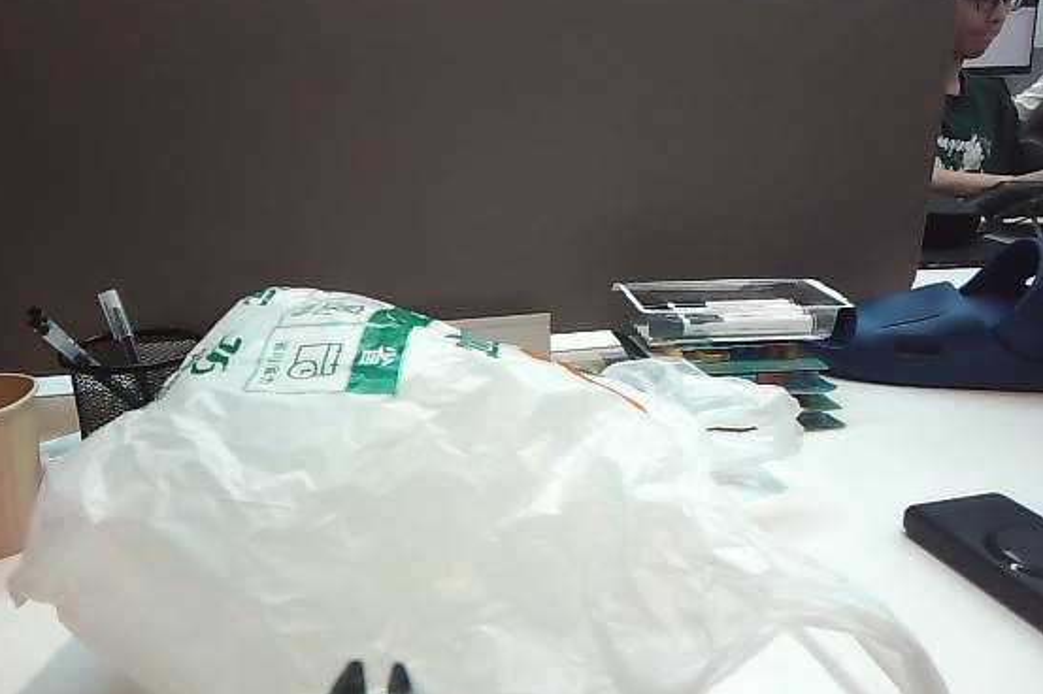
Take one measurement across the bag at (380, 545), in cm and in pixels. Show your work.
Actual size ≈ 28.7 cm
Edges: (32, 527), (817, 568)
Apparent size = √((817 - 32)² + (568 - 527)²) = 786 px
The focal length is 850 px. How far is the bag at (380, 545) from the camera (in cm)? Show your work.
Distance = focal length × actual size / apparent size = 850 × 28.7 / 786 = 31.0 cm
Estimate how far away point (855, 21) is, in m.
0.803
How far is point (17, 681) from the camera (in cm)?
39.8
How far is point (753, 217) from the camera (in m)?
0.843
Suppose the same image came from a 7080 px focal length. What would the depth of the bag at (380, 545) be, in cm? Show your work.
Distance = focal length × actual size / apparent size = 7080 × 28.7 / 786 = 258.5 cm
